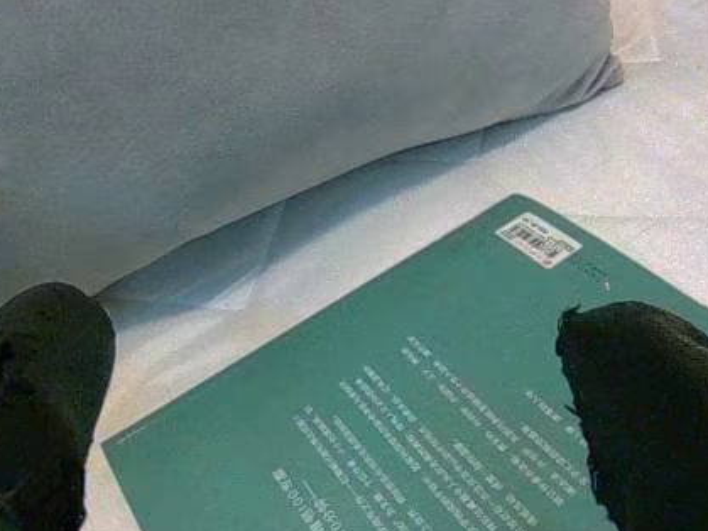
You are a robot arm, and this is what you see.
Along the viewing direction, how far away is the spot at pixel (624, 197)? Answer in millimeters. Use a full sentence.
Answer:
The camera is separated from the spot at pixel (624, 197) by 307mm.
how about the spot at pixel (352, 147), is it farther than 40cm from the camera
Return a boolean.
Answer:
false
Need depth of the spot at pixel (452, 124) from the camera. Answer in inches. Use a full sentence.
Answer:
The z-distance from the camera to the spot at pixel (452, 124) is 12.5in.
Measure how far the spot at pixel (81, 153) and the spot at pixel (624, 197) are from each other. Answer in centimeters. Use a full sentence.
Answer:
The Euclidean distance from the spot at pixel (81, 153) to the spot at pixel (624, 197) measures 22.3cm.
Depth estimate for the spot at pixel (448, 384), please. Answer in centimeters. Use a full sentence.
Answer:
The z-distance from the camera to the spot at pixel (448, 384) is 24.9cm.
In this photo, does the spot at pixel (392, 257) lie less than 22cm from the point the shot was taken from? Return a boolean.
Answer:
false
